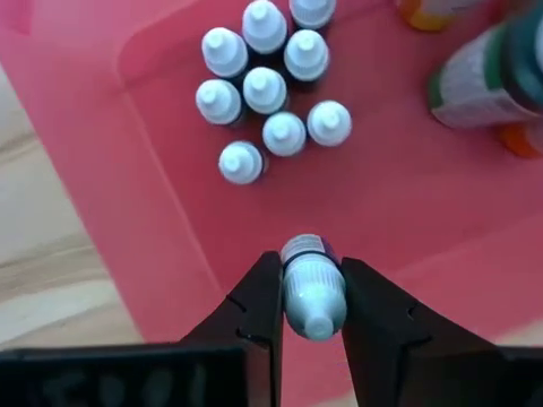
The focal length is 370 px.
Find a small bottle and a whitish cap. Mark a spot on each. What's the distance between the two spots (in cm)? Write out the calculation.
Small bottle: at (329, 118), depth ≈ 14.9 cm
Whitish cap: at (224, 49), depth ≈ 14.6 cm
Gap in the image plane ≈ 5.0 cm
Depth gap = 14.9 - 14.6 = 0.3 cm
Straight-line distance = sqrt(gap in the image plane^2 + depth gap^2) = sqrt(5.0^2 + 0.3^2) = 5.0 cm
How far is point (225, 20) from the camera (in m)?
0.18
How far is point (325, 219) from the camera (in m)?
0.20
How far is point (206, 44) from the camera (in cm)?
14.4
